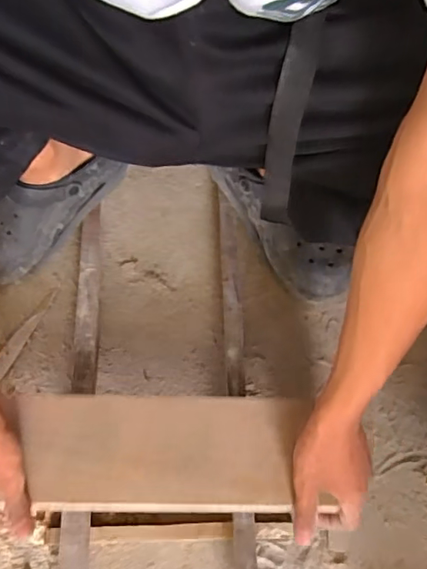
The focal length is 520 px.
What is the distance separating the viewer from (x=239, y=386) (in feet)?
1.927

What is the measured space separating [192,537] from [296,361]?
9.33 inches

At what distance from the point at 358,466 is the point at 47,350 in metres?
0.385

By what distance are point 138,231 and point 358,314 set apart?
1.272 feet

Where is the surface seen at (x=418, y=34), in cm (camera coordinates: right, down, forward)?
(13.6, -16.6, 37.1)

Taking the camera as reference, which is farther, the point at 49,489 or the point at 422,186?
the point at 49,489

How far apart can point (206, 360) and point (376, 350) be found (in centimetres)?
26.8

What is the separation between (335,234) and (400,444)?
25.2cm

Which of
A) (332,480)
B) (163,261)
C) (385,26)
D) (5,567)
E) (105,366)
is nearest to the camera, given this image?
(385,26)

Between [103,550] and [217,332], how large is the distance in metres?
0.281

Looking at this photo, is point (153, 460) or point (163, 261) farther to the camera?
point (163, 261)

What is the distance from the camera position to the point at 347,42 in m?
0.392

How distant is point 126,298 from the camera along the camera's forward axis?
2.224 ft

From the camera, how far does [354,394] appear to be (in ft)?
1.435

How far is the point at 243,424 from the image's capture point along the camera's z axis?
0.529 metres

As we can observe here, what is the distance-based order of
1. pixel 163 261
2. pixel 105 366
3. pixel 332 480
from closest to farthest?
pixel 332 480 < pixel 105 366 < pixel 163 261

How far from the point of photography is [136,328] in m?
0.652

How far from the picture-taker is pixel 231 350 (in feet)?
1.984

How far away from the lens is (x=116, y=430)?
532 mm

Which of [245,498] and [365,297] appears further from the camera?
[245,498]

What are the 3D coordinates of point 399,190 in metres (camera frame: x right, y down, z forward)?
(0.122, -0.061, 0.355)

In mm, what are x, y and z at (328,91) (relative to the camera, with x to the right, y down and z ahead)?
(84, -141, 399)

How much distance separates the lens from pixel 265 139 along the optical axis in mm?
440
